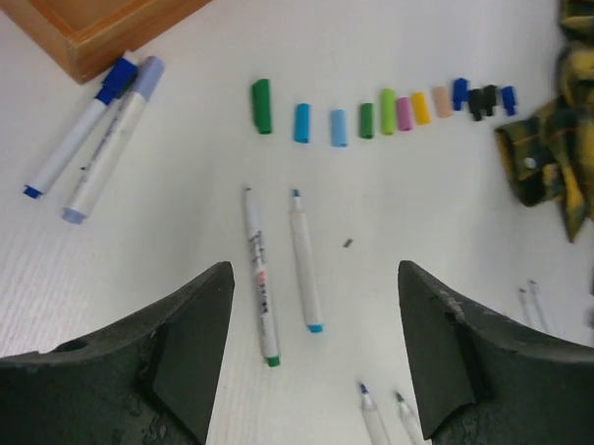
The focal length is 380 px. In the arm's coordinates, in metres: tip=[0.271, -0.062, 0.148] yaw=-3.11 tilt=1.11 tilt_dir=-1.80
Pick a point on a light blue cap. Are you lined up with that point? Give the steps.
Light blue cap: at (73, 216)
Going straight down, the gripper lands at: (226, 278)
Offset right in the image ≈ -0.096 m
Offset up in the image ≈ 0.036 m
Image right, in the arm's axes = (cos(yaw), sin(yaw)) = (cos(-3.11), sin(-3.11)) = (-1.000, -0.032)
Image up, in the arm's axes = (-sin(yaw), cos(yaw)) = (0.032, -1.000)
Move = offset right × image right + offset up × image up = -0.096 × (-1.000, -0.032) + 0.036 × (0.032, -1.000) = (0.097, -0.033) m
Goal = tip + move = (0.271, -0.062) + (0.097, -0.033) = (0.368, -0.095) m
Distance to move = √(0.097² + (-0.033)²) = 0.102 m
Lined up (within 0.02 m)? 0.102 ≥ 0.02, so no
